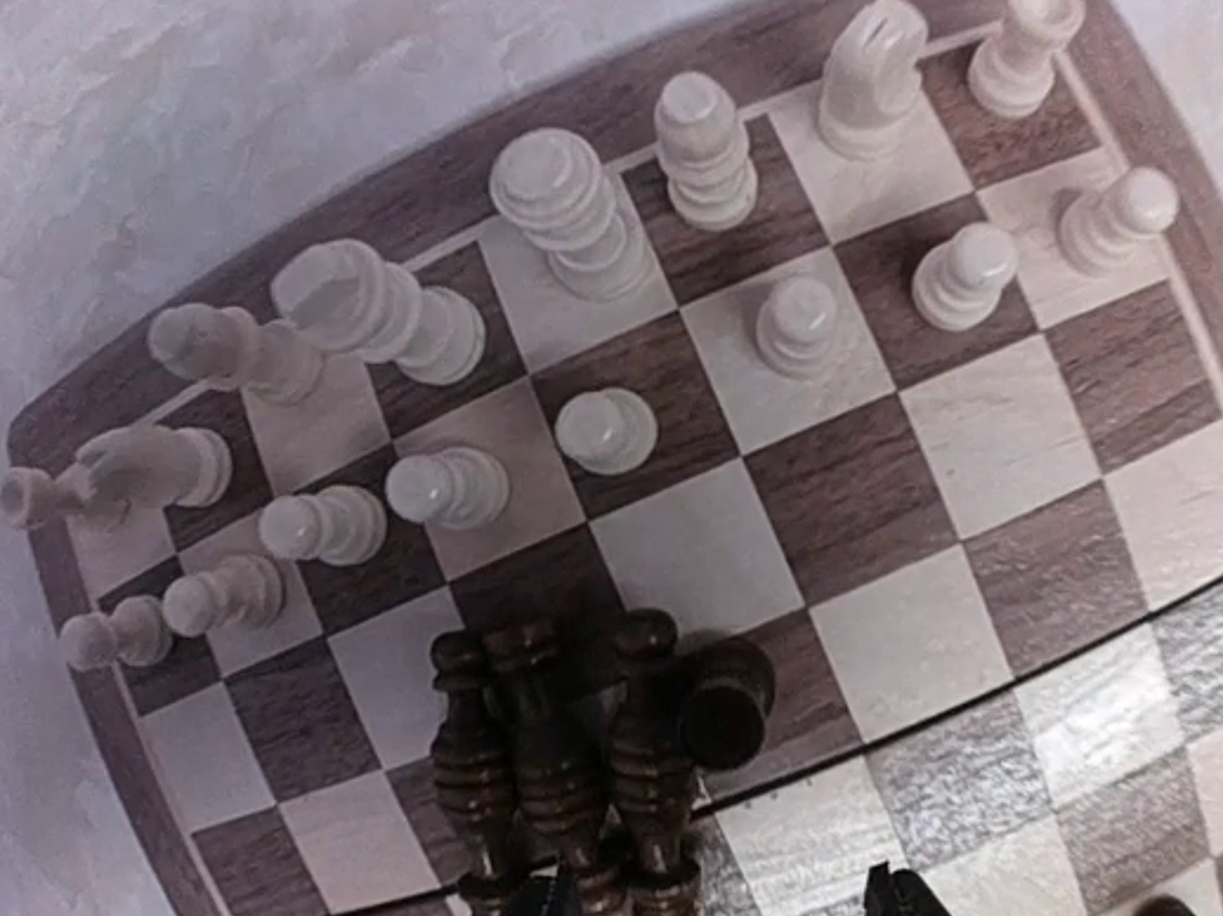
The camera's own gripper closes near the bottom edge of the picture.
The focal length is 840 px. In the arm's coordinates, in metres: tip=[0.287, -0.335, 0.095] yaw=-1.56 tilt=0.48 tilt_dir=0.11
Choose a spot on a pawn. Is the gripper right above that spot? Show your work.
Pawn: at (338, 525)
Where the gripper would land: (736, 772)
Offset right in the picture ≈ -0.071 m
Offset up in the picture ≈ 0.049 m
Picture right, in the arm's axes = (cos(yaw), sin(yaw)) = (cos(-1.56), sin(-1.56)) = (0.011, -1.000)
Picture up, in the arm's axes = (-sin(yaw), cos(yaw)) = (1.000, 0.011)
Move = offset right × picture right + offset up × picture up = -0.071 × (0.011, -1.000) + 0.049 × (1.000, 0.011) = (0.048, 0.072) m
Goal = tip + move = (0.287, -0.335) + (0.048, 0.072) = (0.335, -0.263) m
Length of the move = √(0.048² + 0.072²) = 0.087 m
Lined up (within 0.02 m)? 0.087 ≥ 0.02, so no
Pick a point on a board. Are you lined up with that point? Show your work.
Board: at (988, 501)
Where the gripper would land: (736, 772)
Offset right in the picture ≈ 0.048 m
Offset up in the picture ≈ 0.050 m
Picture right, in the arm's axes = (cos(yaw), sin(yaw)) = (cos(-1.56), sin(-1.56)) = (0.011, -1.000)
Picture up, in the arm's axes = (-sin(yaw), cos(yaw)) = (1.000, 0.011)
Move = offset right × picture right + offset up × picture up = 0.048 × (0.011, -1.000) + 0.050 × (1.000, 0.011) = (0.051, -0.047) m
Goal = tip + move = (0.287, -0.335) + (0.051, -0.047) = (0.338, -0.382) m
Length of the move = √(0.051² + (-0.047)²) = 0.069 m
Lined up (within 0.02 m)? 0.069 ≥ 0.02, so no
